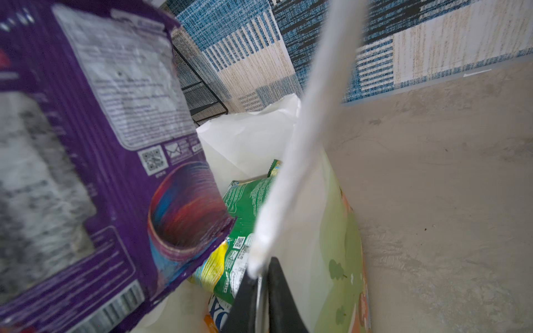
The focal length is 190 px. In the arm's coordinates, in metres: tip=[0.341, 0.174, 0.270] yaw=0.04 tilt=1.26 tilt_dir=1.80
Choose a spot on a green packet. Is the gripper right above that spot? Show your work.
Green packet: pixel (248, 202)
Where the gripper would land: (350, 318)
Error right in the image ≈ -0.051 m
Error up in the image ≈ 0.084 m
Image right, in the arm's axes = (cos(yaw), sin(yaw)) = (cos(0.04), sin(0.04)) = (0.999, 0.040)
Image up, in the arm's axes = (-sin(yaw), cos(yaw)) = (-0.040, 0.999)
Move = error right × image right + error up × image up = -0.051 × (0.999, 0.040) + 0.084 × (-0.040, 0.999) = (-0.054, 0.082) m
Goal = tip + move = (0.341, 0.174) + (-0.054, 0.082) = (0.287, 0.256) m
Length of the move = √((-0.054)² + 0.082²) = 0.098 m
Lined up (within 0.02 m)? 0.098 ≥ 0.02, so no
